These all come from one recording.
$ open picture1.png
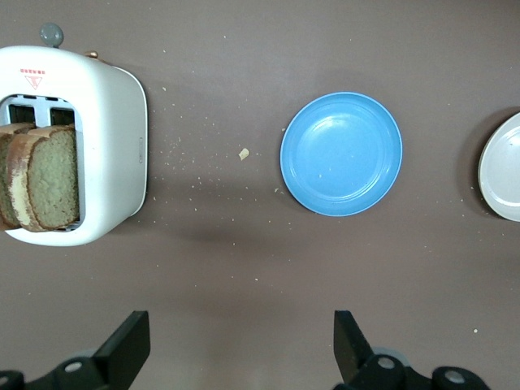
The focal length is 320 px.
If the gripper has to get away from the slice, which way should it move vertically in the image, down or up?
down

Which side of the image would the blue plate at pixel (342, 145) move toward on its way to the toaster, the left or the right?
left

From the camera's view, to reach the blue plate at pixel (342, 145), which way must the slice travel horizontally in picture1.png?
right

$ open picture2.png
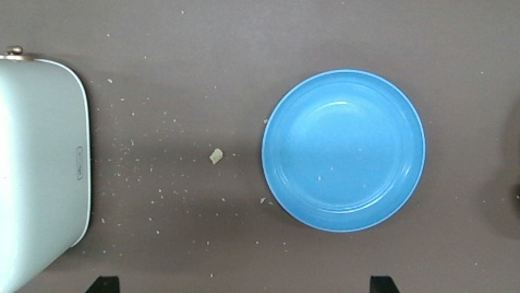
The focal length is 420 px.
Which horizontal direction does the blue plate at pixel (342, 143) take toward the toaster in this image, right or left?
left

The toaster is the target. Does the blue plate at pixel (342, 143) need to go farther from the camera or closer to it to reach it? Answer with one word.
closer

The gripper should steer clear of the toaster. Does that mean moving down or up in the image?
down

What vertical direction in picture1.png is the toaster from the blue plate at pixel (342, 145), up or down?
up

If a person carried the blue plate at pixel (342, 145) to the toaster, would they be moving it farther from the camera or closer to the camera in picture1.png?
closer

